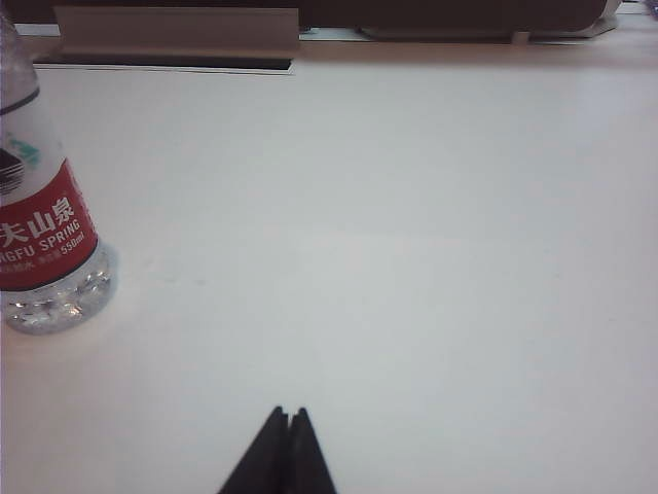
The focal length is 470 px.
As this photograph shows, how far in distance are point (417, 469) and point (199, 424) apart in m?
0.101

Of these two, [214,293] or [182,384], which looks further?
[214,293]

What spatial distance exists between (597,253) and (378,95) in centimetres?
32.2

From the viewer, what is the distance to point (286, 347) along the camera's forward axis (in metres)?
0.255

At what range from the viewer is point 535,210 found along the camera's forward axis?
1.171 feet

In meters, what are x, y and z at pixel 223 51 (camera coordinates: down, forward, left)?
(-0.284, 0.689, 0.163)

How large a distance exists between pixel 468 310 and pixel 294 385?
4.38 inches

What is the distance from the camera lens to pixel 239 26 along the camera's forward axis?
0.676 m

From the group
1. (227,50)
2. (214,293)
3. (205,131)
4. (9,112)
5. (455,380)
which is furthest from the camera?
(227,50)

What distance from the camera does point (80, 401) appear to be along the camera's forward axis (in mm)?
231

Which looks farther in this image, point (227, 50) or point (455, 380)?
point (227, 50)

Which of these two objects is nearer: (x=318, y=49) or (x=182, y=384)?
(x=182, y=384)

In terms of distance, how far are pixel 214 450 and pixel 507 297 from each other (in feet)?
0.604

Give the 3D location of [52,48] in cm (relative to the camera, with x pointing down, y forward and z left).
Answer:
(-30.1, 71.7, 43.2)

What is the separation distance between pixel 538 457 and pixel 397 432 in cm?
6.1

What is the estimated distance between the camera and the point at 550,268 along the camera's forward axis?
30.4 cm

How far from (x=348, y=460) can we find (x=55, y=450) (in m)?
0.132

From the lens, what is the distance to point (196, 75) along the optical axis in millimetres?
611

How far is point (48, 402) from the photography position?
23.0 centimetres

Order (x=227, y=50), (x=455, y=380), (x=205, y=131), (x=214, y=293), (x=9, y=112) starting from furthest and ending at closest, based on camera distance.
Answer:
(x=227, y=50), (x=205, y=131), (x=214, y=293), (x=455, y=380), (x=9, y=112)

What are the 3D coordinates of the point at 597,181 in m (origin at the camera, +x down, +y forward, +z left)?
(-0.053, 0.389, -0.217)

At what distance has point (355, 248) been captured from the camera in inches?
12.73

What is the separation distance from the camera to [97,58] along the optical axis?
0.677 metres
